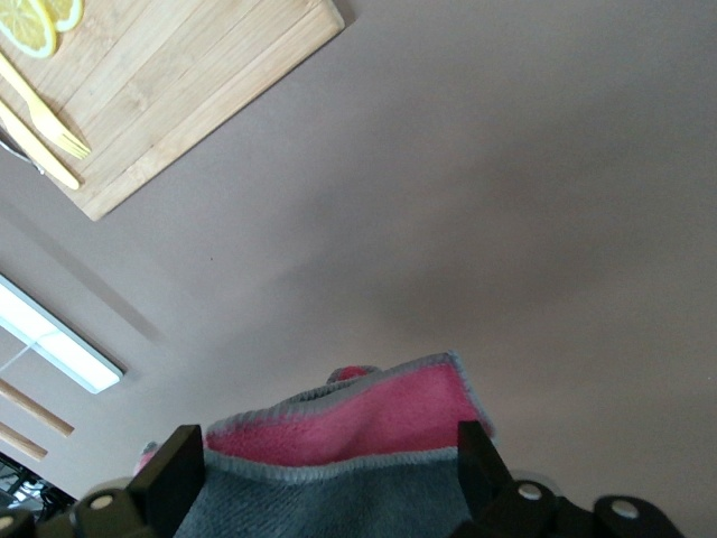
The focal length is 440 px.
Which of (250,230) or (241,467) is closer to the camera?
(241,467)

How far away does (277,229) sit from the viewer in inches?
15.86

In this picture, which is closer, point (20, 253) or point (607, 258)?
point (607, 258)

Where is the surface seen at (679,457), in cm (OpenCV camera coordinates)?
(32.6, 19.2, 44.0)

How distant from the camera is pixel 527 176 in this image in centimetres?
31.4

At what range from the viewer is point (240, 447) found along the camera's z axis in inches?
6.16

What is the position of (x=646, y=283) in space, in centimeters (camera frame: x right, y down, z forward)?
(22.5, 1.0, 33.8)

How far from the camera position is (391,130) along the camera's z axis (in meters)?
0.320

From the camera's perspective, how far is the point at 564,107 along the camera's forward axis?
0.921ft

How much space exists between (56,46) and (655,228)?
465mm

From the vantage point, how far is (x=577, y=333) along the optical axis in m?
0.384

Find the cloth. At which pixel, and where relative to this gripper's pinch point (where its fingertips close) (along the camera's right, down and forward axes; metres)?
(359, 450), offset (0.010, 0.008, 0.000)

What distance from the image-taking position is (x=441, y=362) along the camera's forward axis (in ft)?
0.602

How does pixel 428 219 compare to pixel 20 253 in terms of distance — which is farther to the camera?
pixel 20 253

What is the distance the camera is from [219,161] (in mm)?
376

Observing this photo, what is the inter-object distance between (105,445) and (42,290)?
1.394 feet

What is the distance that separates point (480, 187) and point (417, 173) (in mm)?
49

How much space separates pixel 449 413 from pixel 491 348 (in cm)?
26.5
